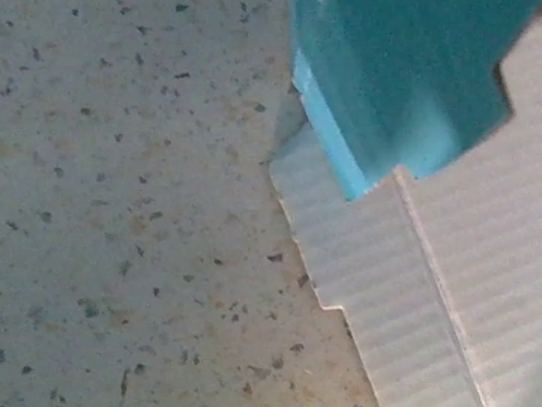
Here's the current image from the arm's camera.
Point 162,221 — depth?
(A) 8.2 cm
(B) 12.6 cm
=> B
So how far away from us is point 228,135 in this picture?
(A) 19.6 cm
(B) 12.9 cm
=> B
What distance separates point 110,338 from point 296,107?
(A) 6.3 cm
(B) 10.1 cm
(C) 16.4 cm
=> A
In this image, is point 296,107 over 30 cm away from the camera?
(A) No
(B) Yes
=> A
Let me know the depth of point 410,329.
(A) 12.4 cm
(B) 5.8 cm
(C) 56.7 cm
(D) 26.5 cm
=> A
